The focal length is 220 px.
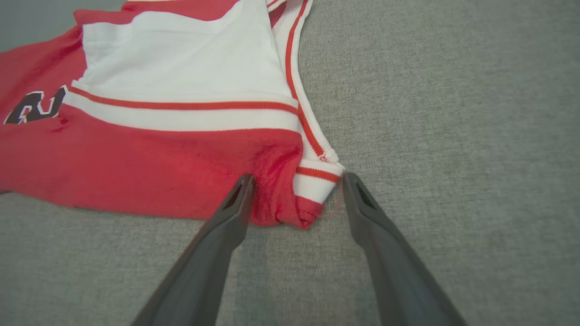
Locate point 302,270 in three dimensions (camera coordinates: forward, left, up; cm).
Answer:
(9.0, -0.5, -4.4)

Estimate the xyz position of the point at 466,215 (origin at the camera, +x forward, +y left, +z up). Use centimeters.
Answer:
(8.6, -6.9, -2.1)

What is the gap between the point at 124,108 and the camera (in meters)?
0.140

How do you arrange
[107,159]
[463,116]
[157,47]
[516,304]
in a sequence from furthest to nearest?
[157,47]
[107,159]
[463,116]
[516,304]

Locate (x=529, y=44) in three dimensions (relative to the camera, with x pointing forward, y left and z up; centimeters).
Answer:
(11.2, -12.8, 6.3)

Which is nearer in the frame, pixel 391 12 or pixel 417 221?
pixel 417 221

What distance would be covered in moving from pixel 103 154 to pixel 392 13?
0.203 m

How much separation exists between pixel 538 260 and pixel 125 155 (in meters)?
0.199

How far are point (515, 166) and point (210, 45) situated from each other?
0.180 m

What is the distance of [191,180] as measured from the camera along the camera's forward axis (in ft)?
0.384

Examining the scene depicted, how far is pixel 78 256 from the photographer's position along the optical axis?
115 mm

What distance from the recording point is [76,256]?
115mm

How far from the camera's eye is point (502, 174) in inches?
3.49

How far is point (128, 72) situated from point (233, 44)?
81 mm

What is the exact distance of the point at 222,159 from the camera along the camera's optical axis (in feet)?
0.382

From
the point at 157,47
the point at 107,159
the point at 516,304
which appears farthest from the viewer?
the point at 157,47

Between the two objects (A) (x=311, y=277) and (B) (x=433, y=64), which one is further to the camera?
(B) (x=433, y=64)

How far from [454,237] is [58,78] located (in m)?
0.325

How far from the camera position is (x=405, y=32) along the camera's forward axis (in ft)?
0.435

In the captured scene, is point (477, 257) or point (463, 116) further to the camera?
point (463, 116)

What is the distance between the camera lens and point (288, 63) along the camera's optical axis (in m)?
0.136

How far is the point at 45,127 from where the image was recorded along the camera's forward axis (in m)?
0.163

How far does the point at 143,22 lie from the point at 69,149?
0.108 m
